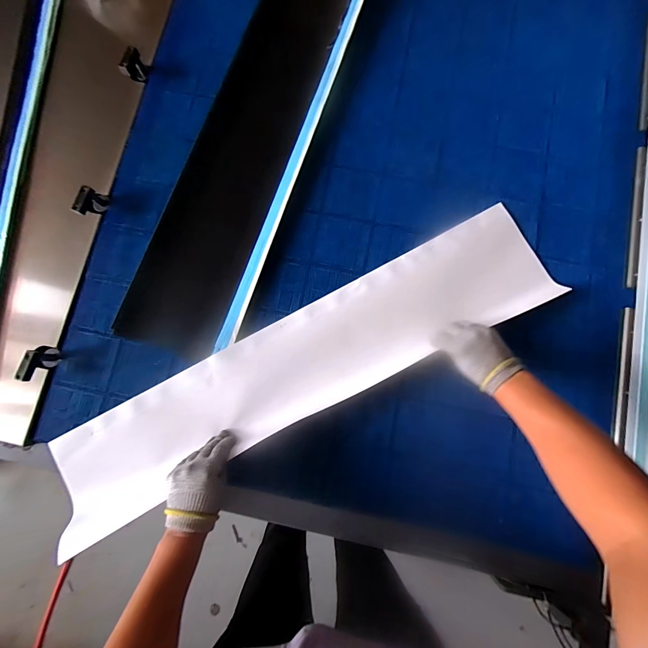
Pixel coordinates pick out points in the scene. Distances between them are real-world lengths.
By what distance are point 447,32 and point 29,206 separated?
883 mm

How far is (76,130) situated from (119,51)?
287mm

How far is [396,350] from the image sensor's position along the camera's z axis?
524 mm

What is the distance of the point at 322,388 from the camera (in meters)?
0.525

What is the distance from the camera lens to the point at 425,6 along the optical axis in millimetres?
647

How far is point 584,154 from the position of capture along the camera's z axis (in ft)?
1.961

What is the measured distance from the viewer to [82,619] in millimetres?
1020

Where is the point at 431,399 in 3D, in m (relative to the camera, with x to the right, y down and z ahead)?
(0.184, 0.129, 0.535)

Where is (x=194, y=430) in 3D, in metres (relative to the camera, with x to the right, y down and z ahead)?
(-0.216, 0.177, 0.520)

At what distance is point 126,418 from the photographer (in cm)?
51.2

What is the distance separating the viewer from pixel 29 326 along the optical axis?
573mm

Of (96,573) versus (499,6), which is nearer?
(499,6)

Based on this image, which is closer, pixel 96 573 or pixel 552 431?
pixel 552 431

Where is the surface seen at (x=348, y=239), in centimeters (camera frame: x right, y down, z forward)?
(4.4, -15.6, 57.9)

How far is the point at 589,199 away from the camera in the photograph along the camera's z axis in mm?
583

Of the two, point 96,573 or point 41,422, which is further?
point 96,573

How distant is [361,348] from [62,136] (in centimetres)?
74.1

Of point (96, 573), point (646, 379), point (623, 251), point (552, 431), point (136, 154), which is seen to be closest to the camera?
point (552, 431)

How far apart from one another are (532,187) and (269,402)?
62.6 cm

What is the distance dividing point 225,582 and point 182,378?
0.948 meters

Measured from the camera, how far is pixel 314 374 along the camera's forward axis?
1.740 feet

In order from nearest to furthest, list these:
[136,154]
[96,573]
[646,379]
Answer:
[646,379]
[136,154]
[96,573]

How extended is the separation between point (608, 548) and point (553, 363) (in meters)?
0.354
